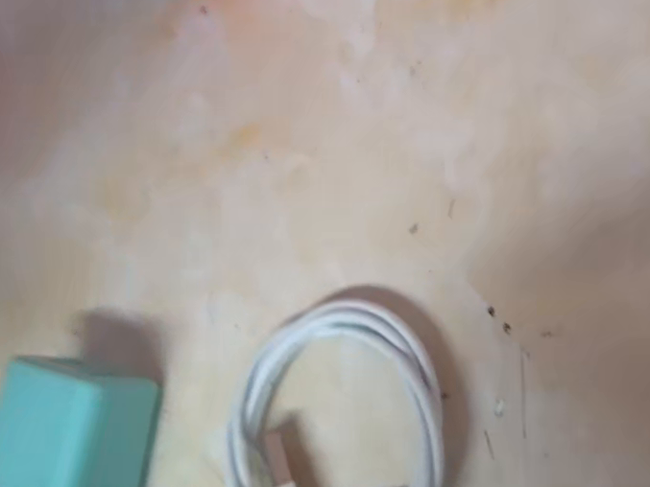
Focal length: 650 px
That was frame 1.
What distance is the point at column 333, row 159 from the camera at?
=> ~18.8 centimetres
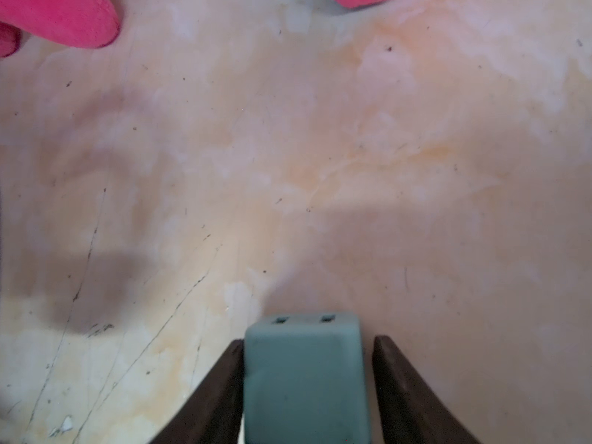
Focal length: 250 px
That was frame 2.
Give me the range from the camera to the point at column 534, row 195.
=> ~9.3 centimetres
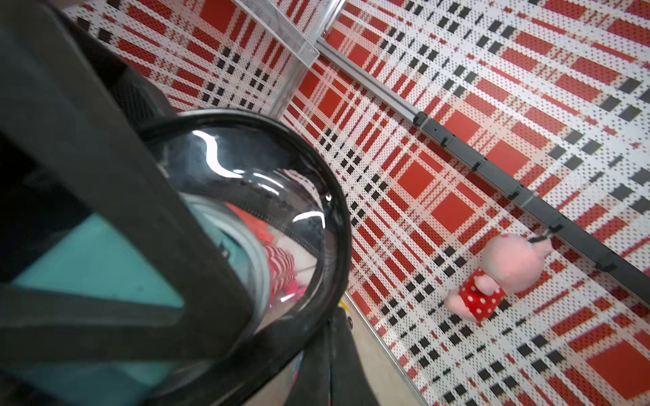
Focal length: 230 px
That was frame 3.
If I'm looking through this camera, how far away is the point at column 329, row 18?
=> ~72.5 centimetres
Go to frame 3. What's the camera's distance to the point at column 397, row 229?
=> ~62.1 centimetres
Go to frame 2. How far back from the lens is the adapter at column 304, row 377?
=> ~8.0 centimetres
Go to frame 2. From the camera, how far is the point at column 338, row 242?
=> ~10.9 centimetres
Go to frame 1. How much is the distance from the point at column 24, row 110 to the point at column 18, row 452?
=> ~13.3 centimetres
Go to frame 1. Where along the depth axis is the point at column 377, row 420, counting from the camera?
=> ~16.7 centimetres
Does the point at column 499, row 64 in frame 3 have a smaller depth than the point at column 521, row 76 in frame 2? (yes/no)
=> no
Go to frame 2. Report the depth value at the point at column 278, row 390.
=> ~8.1 centimetres
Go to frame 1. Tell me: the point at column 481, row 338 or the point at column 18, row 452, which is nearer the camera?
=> the point at column 481, row 338
